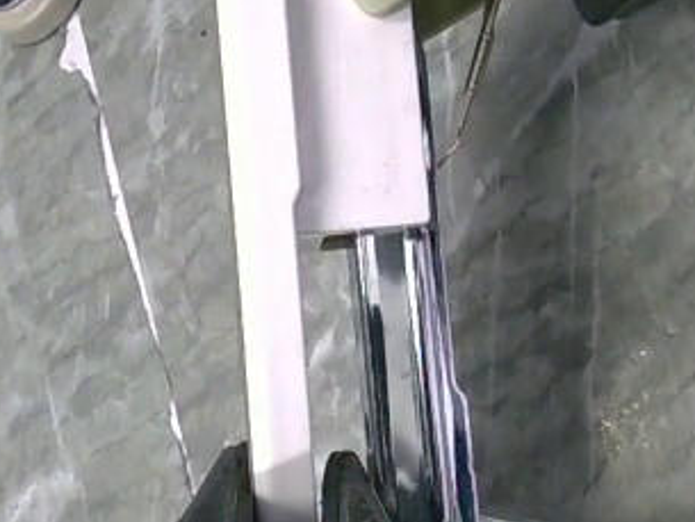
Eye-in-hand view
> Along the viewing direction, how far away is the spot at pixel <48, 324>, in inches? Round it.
Approximately 9in.
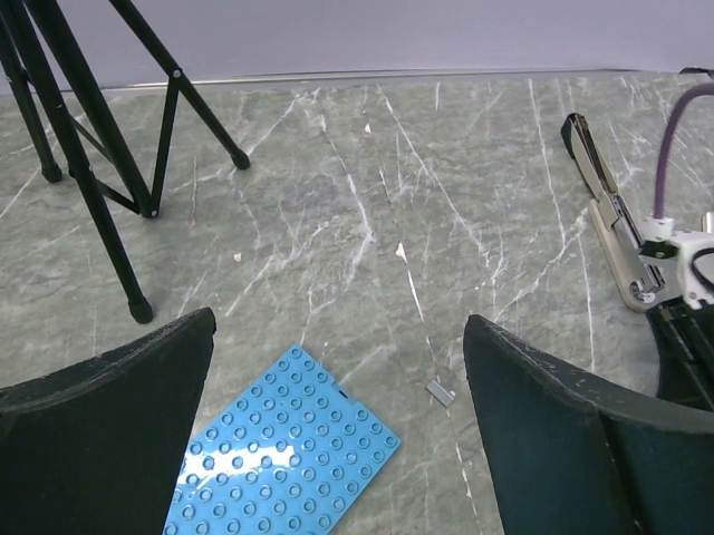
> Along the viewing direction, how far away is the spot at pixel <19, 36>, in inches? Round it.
Approximately 10in.
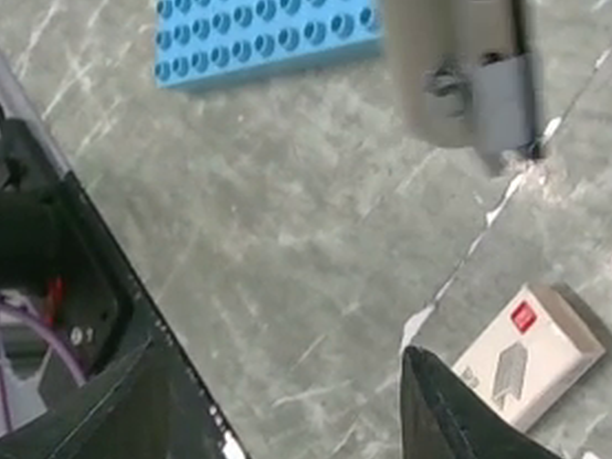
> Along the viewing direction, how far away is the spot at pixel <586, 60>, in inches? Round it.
Approximately 12in.
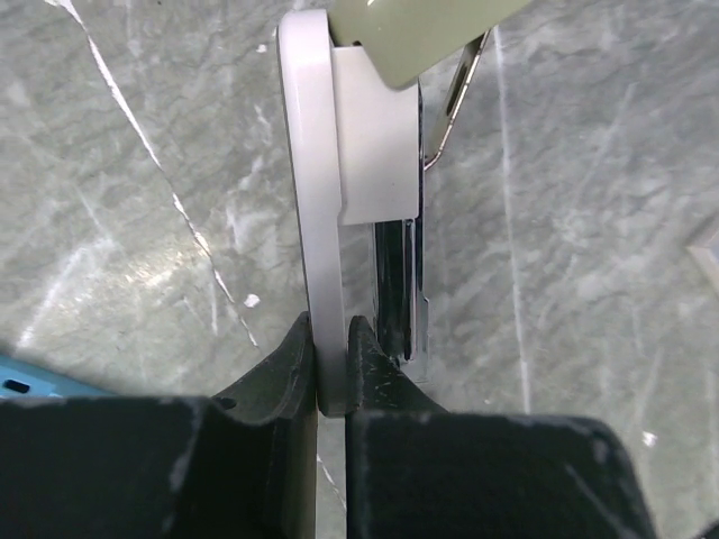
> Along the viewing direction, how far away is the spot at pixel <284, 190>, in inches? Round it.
Approximately 8in.
